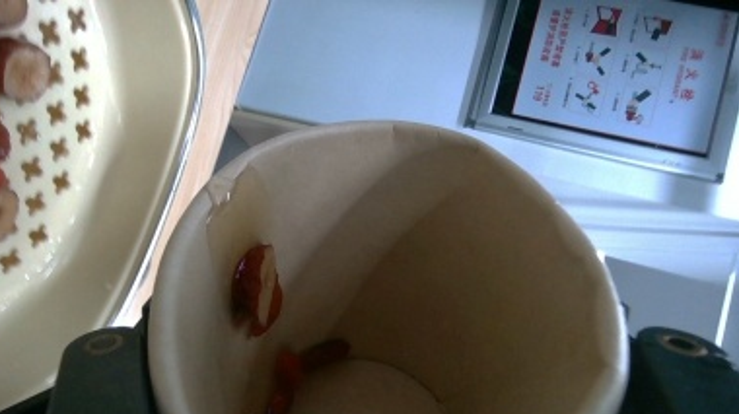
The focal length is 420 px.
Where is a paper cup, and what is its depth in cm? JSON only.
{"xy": [384, 292], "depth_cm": 13.3}
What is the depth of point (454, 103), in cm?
142.8
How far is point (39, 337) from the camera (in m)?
0.128
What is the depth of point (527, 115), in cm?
138.2
